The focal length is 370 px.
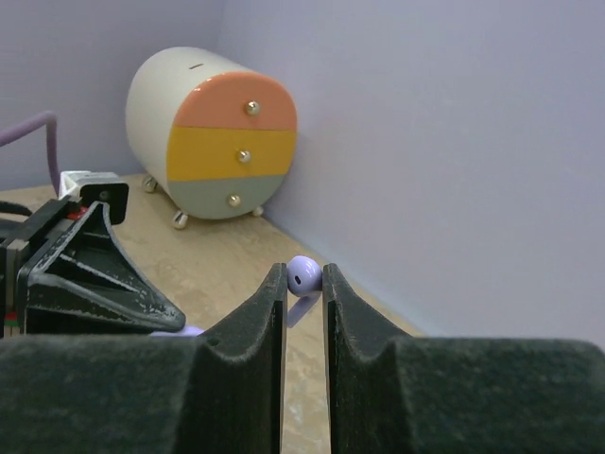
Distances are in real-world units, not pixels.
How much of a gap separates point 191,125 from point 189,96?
0.122 ft

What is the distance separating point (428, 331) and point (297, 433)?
0.935 ft

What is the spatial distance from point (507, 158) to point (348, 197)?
24.4cm

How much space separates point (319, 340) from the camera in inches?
19.07

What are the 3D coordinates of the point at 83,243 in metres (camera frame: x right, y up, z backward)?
(-0.147, -0.007, -0.240)

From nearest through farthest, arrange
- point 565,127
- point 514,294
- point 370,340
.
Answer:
point 370,340 → point 565,127 → point 514,294

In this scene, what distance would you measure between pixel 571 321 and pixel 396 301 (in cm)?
23.3

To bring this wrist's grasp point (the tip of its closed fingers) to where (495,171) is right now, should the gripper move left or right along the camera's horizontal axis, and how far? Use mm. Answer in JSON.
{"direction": "right", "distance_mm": 238}

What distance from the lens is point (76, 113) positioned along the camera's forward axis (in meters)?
0.609

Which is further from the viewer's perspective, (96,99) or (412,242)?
(96,99)

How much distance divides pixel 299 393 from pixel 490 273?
11.70 inches

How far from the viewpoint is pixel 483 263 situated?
0.501 meters

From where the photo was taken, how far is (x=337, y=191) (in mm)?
628

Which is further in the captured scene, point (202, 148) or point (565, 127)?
point (202, 148)

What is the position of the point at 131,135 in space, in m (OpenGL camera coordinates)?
(-0.285, 0.155, -0.594)

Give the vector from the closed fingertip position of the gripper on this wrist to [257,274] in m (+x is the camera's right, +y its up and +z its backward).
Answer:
(-0.076, -0.048, -0.411)

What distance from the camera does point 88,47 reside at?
575 mm

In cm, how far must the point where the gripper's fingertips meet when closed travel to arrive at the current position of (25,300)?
15.3

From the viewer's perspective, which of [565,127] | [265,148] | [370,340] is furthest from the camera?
[265,148]

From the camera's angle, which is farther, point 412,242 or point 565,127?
point 412,242

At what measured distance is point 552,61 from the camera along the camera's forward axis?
1.326ft

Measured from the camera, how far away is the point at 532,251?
1.506 ft

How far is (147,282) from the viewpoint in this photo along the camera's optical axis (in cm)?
23.5

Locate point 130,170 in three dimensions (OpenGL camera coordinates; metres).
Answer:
(-0.351, 0.121, -0.727)

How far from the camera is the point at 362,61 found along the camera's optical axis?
1.797 feet

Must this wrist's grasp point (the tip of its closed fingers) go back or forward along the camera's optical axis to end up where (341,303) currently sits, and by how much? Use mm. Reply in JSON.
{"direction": "back", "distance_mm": 49}
